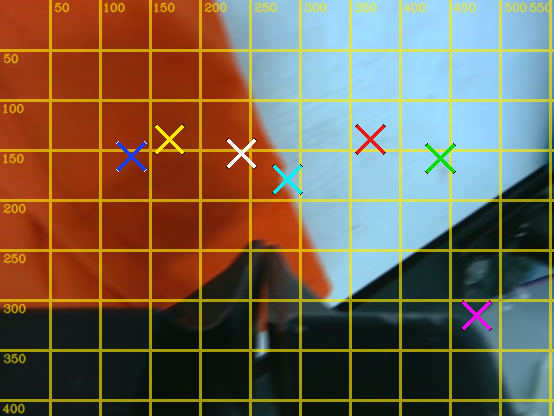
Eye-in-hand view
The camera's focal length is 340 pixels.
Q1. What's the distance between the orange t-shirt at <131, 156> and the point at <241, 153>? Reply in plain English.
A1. Around 0.049m.

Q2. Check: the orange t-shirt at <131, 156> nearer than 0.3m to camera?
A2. yep

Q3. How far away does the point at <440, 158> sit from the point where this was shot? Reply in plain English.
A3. Its depth is about 0.247m.

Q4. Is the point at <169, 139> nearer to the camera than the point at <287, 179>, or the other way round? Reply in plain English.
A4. It's the point at <169, 139>.

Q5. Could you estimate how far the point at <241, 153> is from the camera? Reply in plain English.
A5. That's 0.163m.

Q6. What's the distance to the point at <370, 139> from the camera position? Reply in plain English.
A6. Roughly 0.209m.

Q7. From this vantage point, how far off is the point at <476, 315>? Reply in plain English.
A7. Estimated at 0.368m.

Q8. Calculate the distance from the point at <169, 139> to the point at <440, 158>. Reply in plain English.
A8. I'd say 0.194m.

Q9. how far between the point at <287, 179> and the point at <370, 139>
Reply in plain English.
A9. approx 0.060m

